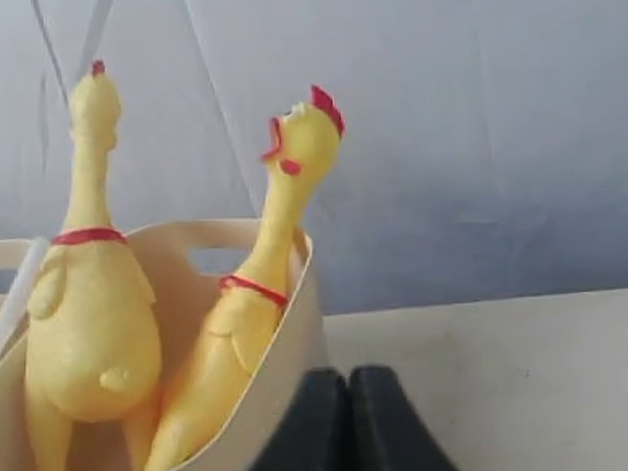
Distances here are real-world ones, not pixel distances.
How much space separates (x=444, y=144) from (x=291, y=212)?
0.231m

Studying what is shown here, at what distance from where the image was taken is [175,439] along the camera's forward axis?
1.677 feet

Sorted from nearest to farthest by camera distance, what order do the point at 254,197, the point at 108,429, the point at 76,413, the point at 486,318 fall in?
the point at 76,413
the point at 108,429
the point at 486,318
the point at 254,197

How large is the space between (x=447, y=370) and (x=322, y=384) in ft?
1.850

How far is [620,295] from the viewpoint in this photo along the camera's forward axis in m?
0.685

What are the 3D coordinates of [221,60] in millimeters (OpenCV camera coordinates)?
(-86, -164, 746)

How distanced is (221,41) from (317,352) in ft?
1.053

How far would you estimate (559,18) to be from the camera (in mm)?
667

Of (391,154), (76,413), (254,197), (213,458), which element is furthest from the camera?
(254,197)

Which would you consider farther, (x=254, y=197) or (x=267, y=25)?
(x=254, y=197)

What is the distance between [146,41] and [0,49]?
146 mm

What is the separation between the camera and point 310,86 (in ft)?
2.447

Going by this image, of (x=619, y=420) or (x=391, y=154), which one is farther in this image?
(x=391, y=154)

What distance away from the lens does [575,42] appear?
0.678 metres

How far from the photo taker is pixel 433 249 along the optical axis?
0.834 meters

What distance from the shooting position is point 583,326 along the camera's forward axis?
66.5cm

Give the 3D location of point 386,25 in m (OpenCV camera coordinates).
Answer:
(0.064, -0.186, 0.697)

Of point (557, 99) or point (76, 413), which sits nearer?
point (76, 413)

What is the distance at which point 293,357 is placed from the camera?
527 mm

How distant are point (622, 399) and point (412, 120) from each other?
31.1cm

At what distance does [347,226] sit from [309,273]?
0.276m

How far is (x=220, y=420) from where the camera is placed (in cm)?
52.1

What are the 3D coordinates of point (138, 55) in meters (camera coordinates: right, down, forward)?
(-0.166, -0.170, 0.758)
